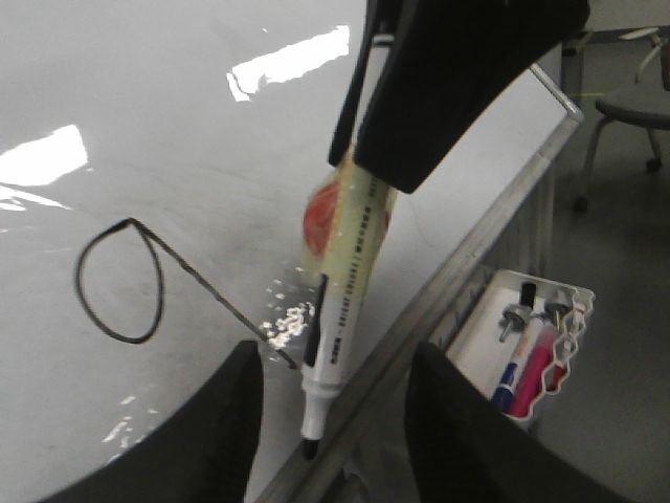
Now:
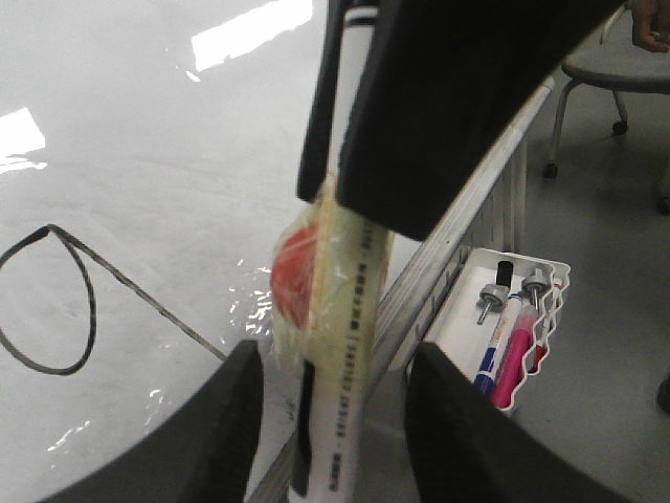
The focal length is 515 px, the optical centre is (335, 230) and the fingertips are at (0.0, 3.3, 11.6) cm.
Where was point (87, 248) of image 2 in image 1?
[159, 240]
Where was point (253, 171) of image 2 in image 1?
[298, 181]
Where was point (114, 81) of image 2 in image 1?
[184, 100]
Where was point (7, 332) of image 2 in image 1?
[92, 304]
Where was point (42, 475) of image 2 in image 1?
[113, 425]
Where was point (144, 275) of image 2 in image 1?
[205, 265]
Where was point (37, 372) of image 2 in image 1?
[114, 339]
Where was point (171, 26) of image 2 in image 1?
[230, 54]
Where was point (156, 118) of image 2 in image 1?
[218, 133]
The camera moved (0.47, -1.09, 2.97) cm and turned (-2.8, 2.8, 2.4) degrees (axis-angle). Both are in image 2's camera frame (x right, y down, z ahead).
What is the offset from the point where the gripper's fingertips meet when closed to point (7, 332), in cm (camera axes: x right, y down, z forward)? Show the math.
Same point in image 1: (92, 304)
Lens distortion: small
Corrected for the turn = (92, 304) rotated by (2.8, -2.8, -2.4) degrees = (65, 291)
Disparity in x = 65 - 7 = 58 px
Pixels from centre = 65 - 335 = -270 px
Depth = (focal length * move right - pixels from centre * move ahead) / disparity = (515 * 0.47 - (-270) * 2.97) / 58 = (242.05 - (-801.9)) / 58 = 1043.95 / 58 = 18.0 cm
Right of the camera = (x - centre x) * depth / focal length = (7 - 335) * 18.0 / 515 = -11.5 cm
Down from the camera = (y - centre y) * depth / focal length = (332 - 230) * 18.0 / 515 = 3.6 cm
From the fingertips = (right, down, depth) - fingertips = (-11.5, 3.6, 18.0) - (0.0, 3.3, 11.6) = (-11.5, 0.3, 6.4) cm
Is that point where the fingertips would close? no
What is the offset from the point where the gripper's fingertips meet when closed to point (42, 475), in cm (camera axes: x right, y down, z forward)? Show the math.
Same point in image 1: (113, 425)
Lens distortion: small
Corrected for the turn = (113, 425) rotated by (2.8, -2.8, -2.4) degrees = (95, 410)
Disparity in y = 410 - 475 = -65 px
Pixels from centre = 410 - 230 = 180 px
Depth = (focal length * move down - pixels from centre * move ahead) / disparity = (515 * (-1.09) - 180 * 2.97) / (-65) = (-561.35 - 534.6) / (-65) = -1095.95 / (-65) = 16.9 cm
Right of the camera ~ -9.5 cm
Down from the camera ~ 7.9 cm
From the fingertips = (right, down, depth) - fingertips = (-9.5, 7.9, 16.9) - (0.0, 3.3, 11.6) = (-9.5, 4.6, 5.3) cm
Is that point where the fingertips would close? no
